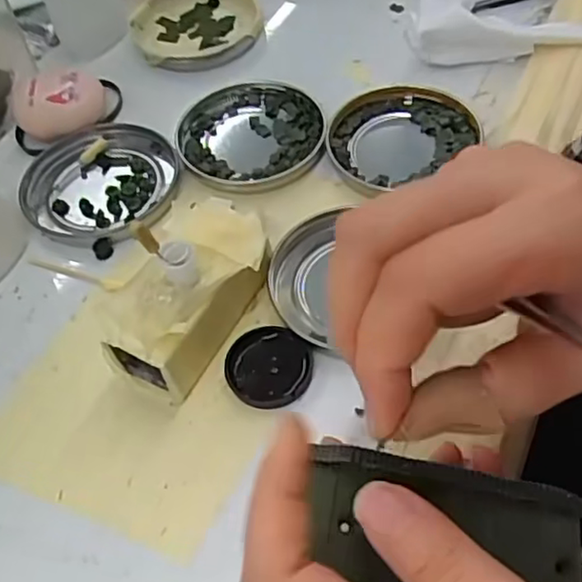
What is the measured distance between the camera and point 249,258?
27.2cm

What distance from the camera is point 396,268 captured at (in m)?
0.16

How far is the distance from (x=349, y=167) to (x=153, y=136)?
0.11m

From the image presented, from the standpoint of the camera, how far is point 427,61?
384 mm

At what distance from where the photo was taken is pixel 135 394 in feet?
0.92

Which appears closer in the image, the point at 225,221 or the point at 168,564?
the point at 168,564

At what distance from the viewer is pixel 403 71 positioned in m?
0.40

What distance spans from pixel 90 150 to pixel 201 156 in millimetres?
61

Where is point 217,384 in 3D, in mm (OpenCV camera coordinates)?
(-30, 39, 277)

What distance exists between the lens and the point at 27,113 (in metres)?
0.37

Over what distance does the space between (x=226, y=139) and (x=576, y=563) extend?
0.27m

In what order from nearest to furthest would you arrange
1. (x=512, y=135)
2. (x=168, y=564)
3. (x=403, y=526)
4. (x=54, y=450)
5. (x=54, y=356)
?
(x=403, y=526) → (x=168, y=564) → (x=54, y=450) → (x=54, y=356) → (x=512, y=135)

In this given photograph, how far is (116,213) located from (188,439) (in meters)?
0.13

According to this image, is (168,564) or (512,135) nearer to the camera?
(168,564)

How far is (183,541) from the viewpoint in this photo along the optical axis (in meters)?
0.24

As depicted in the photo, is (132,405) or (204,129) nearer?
(132,405)

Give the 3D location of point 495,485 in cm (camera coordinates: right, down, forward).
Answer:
(6.2, 5.9, 19.6)

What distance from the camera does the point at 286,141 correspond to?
35.9 centimetres

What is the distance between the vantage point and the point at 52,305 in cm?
31.3

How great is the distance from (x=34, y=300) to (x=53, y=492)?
9.7 centimetres

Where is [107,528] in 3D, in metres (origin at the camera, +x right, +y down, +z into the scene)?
(-0.068, 0.089, 0.249)

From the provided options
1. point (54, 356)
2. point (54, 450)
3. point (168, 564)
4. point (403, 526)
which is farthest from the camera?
point (54, 356)

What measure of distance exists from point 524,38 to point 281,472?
0.31 metres
